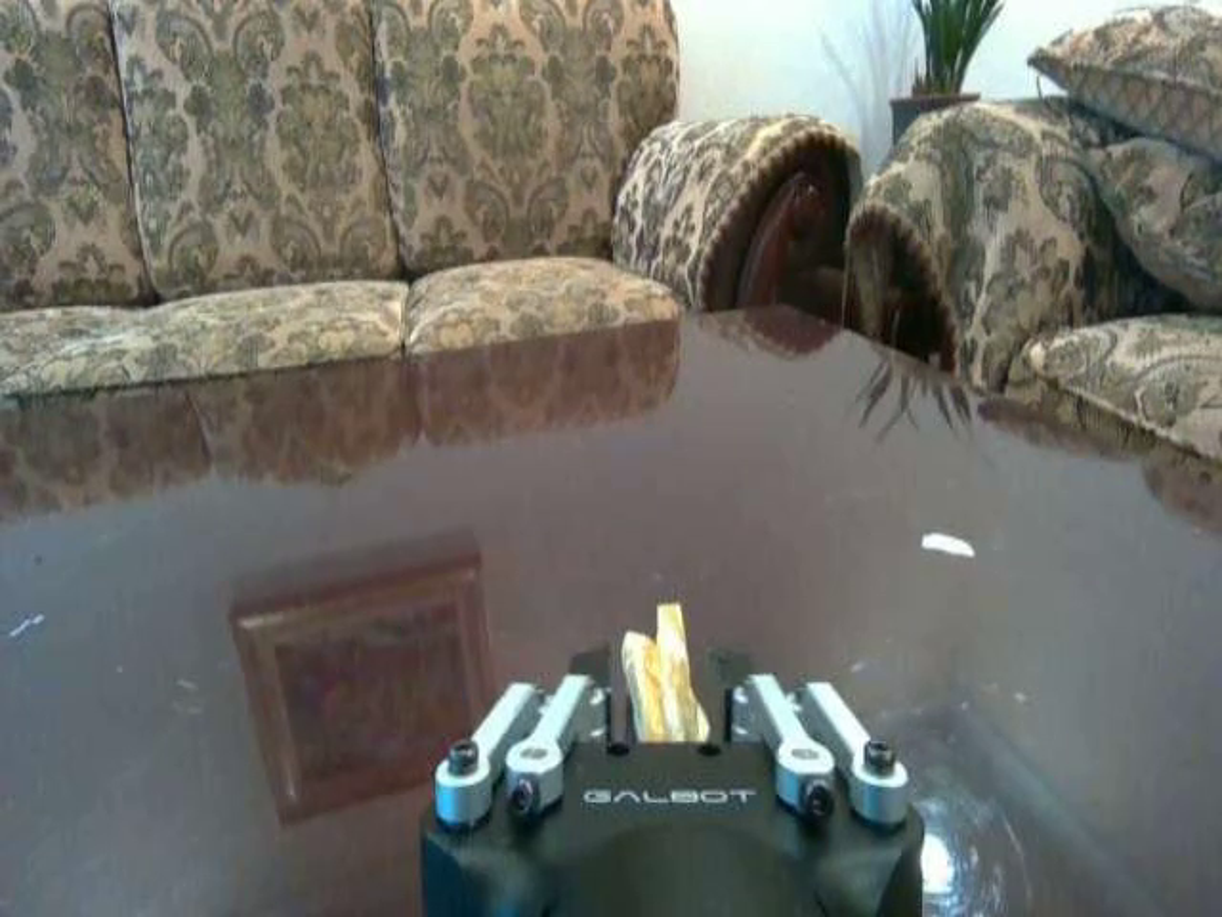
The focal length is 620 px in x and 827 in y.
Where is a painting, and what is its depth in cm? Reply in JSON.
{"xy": [367, 669], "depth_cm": 24.7}
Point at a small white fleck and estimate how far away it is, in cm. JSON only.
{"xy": [940, 543], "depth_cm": 30.3}
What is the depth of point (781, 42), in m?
1.987
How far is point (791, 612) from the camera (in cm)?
26.4
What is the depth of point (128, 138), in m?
1.319
